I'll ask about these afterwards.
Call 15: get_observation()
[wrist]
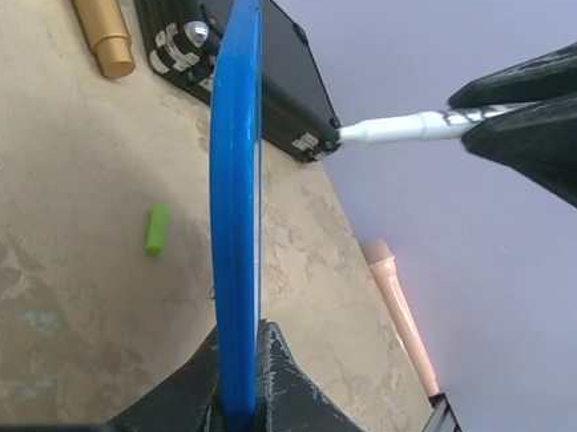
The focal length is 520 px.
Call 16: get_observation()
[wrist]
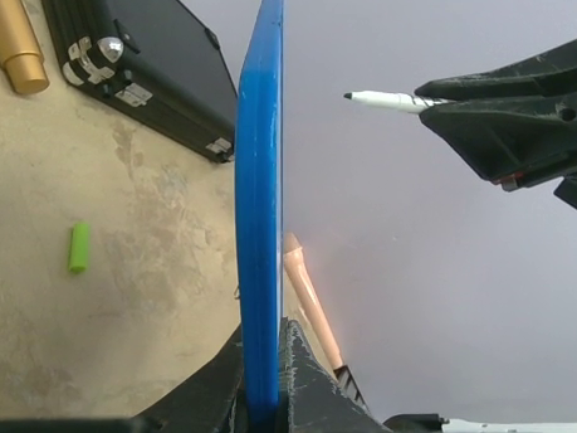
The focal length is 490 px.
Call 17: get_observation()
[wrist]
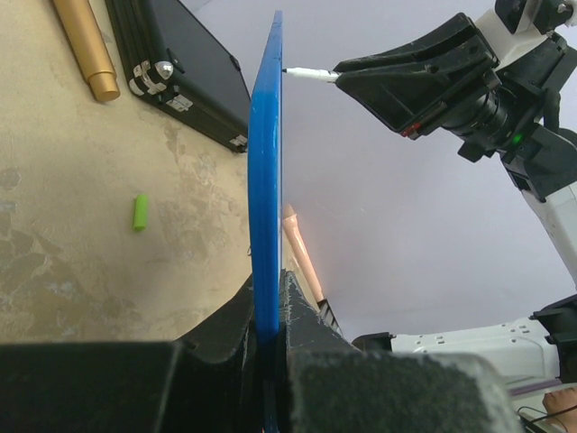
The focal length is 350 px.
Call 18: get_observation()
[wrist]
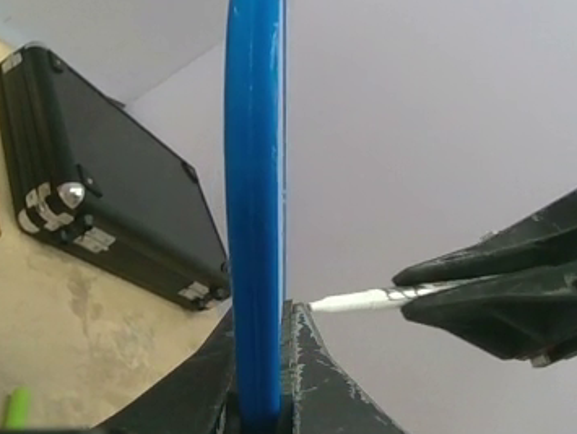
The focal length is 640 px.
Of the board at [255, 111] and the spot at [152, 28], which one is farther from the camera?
The spot at [152, 28]

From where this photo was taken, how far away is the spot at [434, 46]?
About 33.8 inches

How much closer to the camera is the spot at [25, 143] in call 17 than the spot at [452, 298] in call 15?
17.6 inches

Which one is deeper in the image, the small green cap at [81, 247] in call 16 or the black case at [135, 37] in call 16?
The black case

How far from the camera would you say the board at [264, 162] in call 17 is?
About 2.8 inches

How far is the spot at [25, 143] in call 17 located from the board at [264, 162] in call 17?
About 11.8 inches

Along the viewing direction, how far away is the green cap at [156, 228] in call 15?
About 14.4 inches

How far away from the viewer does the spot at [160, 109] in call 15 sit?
About 18.0 inches

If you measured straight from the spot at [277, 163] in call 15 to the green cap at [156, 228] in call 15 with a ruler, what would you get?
About 11.0 inches

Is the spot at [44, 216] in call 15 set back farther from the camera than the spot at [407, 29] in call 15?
Nope

